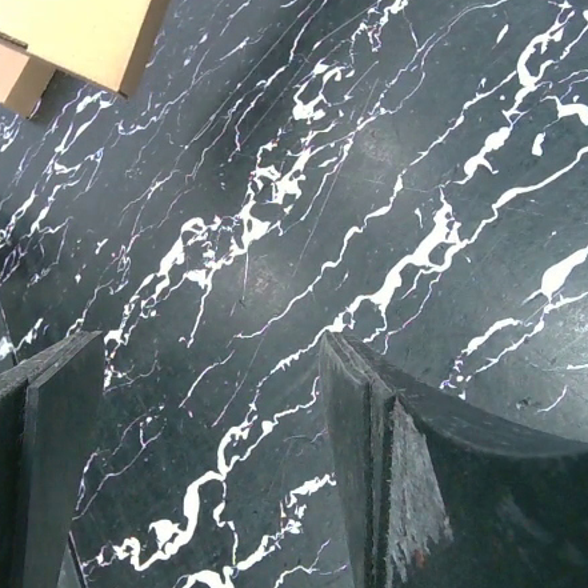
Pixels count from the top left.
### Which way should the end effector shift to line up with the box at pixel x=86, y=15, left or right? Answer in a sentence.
Measured against the claw, the box at pixel x=86, y=15 lies left.

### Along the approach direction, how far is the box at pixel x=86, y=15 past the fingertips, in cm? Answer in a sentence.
Measured along the approach axis, the fingertips are short of the box at pixel x=86, y=15 by 25.5 centimeters.

